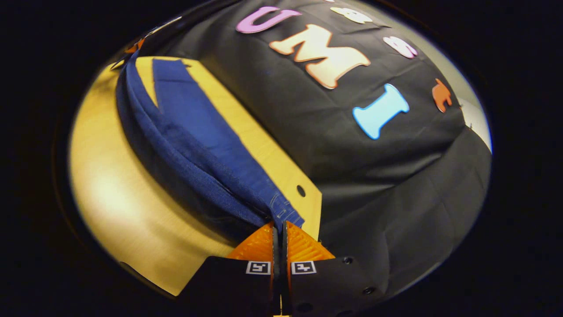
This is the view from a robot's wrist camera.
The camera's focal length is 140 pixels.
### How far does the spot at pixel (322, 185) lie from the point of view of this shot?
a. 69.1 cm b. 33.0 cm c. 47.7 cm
a.

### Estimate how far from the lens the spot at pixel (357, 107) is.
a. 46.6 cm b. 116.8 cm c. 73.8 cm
a.

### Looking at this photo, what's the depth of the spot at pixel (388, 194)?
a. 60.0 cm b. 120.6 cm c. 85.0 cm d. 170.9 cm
a.

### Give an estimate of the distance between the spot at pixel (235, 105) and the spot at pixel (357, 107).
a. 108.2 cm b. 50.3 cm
b.

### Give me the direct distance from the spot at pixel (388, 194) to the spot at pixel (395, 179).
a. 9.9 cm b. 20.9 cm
a.

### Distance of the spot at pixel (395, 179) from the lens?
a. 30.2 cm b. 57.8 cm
b.

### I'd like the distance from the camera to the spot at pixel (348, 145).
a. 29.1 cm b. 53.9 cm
b.

